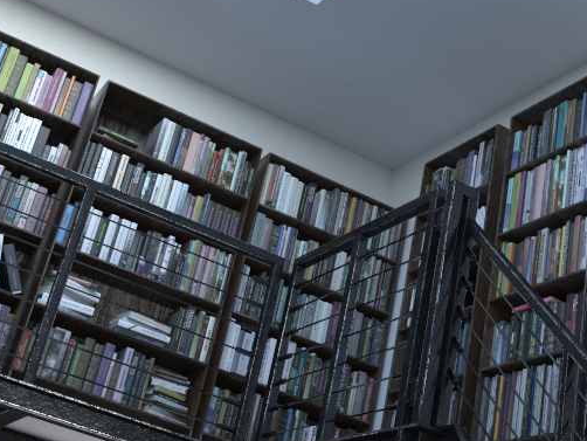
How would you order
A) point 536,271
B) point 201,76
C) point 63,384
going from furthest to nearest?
point 201,76
point 63,384
point 536,271

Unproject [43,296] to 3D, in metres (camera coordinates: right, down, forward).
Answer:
(-1.09, 0.33, 4.52)

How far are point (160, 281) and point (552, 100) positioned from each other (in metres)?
1.92

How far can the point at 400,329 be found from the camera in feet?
15.3

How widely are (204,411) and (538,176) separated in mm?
1818

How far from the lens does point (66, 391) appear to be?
177 inches

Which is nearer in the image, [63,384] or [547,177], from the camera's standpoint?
[547,177]

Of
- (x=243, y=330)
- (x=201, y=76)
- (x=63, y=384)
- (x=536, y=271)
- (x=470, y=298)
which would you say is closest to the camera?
(x=536, y=271)

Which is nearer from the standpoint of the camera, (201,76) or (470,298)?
(470,298)

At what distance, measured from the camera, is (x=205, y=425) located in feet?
15.4

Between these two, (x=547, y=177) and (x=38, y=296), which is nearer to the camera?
(x=547, y=177)

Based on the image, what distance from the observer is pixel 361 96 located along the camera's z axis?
531cm

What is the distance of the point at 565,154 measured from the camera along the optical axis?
4124 mm

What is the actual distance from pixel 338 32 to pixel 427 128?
89cm

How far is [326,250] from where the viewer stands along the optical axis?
4098 millimetres

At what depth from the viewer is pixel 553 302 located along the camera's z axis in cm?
385

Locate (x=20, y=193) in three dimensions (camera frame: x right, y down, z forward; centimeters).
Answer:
(-121, -12, 458)

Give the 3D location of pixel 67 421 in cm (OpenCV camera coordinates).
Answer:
(-81, 71, 371)

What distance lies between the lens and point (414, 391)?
3194 millimetres

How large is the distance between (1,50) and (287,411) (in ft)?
7.05

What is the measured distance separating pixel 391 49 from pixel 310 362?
1.55 meters

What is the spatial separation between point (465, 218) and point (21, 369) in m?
2.06

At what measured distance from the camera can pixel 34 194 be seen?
462 centimetres
